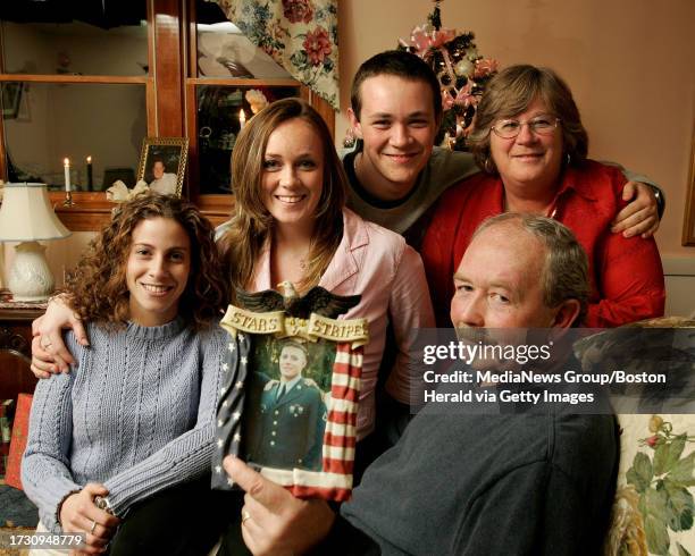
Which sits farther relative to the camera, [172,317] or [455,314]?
[172,317]

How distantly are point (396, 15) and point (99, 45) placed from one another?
1505mm

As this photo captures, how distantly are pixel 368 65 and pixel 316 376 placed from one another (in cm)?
106

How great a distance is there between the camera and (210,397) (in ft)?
4.44

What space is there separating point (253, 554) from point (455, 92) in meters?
1.90

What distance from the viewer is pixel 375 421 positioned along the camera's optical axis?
148 cm

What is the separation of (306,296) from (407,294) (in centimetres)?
60

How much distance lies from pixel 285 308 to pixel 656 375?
67 cm

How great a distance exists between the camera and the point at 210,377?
4.55ft

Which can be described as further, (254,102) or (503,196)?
(254,102)

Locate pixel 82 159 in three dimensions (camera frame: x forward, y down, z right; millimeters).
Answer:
(3191, -621, -1388)

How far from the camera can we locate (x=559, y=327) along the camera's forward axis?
42.6 inches

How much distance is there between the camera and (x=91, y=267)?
4.77 ft

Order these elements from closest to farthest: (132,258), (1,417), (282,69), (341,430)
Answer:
(341,430) < (132,258) < (1,417) < (282,69)

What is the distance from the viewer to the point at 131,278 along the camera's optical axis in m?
1.37

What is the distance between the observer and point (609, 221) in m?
1.53

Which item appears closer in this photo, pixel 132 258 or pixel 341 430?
pixel 341 430

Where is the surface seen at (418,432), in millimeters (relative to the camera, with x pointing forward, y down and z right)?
(1125, 286, 131)

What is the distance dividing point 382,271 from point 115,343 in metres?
0.65

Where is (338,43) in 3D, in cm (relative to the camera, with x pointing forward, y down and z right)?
(297, -114, -4)

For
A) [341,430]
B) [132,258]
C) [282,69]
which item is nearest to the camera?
[341,430]

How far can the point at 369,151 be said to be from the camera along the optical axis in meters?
1.66

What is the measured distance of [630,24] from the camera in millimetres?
3002
